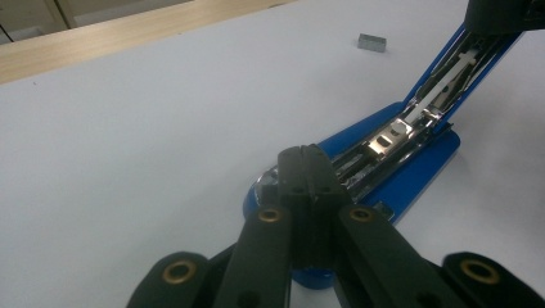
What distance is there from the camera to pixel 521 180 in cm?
16.6

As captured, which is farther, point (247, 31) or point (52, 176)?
point (247, 31)

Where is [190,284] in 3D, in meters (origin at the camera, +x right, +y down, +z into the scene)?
(-0.016, 0.025, 0.054)

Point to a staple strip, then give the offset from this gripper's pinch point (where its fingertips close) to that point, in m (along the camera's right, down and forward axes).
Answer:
(372, 42), offset (0.078, -0.106, 0.133)

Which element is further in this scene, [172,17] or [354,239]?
[172,17]

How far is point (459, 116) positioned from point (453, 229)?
0.10 metres

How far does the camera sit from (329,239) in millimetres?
79

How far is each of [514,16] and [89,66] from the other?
0.25 metres

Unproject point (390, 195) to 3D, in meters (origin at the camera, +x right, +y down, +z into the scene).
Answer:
(0.058, 0.020, 0.137)

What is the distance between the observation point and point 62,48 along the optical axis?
0.25 m

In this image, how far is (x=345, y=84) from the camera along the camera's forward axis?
215mm

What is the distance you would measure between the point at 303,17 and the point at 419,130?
0.19 m

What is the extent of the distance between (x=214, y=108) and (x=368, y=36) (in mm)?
161

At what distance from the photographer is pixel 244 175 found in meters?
0.15

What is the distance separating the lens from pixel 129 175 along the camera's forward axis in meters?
0.15

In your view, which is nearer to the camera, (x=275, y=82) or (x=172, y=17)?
(x=275, y=82)

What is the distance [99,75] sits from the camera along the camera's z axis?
0.20 metres

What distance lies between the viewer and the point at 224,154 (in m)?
0.16
